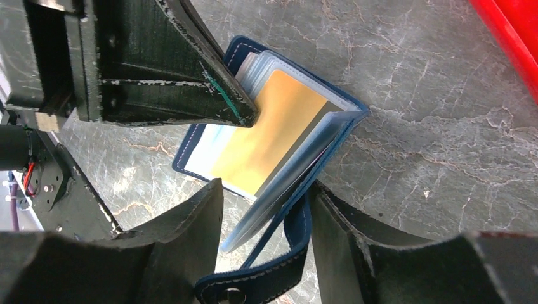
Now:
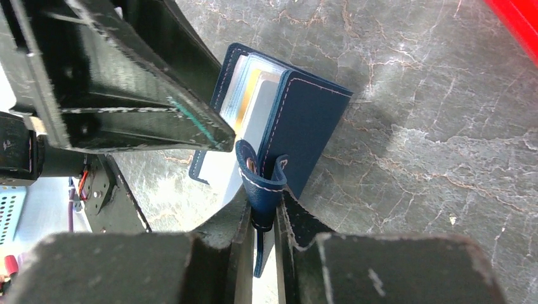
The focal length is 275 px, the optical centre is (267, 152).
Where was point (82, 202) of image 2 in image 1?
[28, 198]
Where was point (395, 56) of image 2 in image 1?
[373, 39]
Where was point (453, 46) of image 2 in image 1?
[426, 31]
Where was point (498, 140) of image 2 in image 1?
[465, 119]
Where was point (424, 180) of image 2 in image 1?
[401, 158]
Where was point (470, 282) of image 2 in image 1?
on the gripper
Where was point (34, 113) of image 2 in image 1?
moved
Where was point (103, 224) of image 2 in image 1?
[57, 221]
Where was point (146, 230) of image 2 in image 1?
[112, 223]
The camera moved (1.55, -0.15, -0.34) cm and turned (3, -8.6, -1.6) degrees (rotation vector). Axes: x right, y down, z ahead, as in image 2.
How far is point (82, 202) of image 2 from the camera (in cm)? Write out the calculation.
Same point in image 1: (28, 198)
Lens distortion: small
With the camera's turn undone = (28, 198) rotated by (-3, 8.6, 1.6) degrees = (90, 202)
Shift in x = 90 - 82 = 8 px, too small to triangulate
Estimated depth ≈ 44.2 cm
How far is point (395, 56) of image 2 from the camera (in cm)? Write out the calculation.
Same point in image 1: (373, 39)
Lens distortion: small
With the camera's turn undone = (373, 39) rotated by (-3, 8.6, 1.6) degrees = (424, 52)
Shift in x = 424 - 395 = 29 px
Pixels from centre = 424 - 267 = 157 px
Depth = (focal length · move right - pixels from centre · move ahead) / shift = (275 · 1.55 - 157 · (-0.34)) / 29 = (426.25 - (-53.38)) / 29 = 479.63 / 29 = 16.5 cm
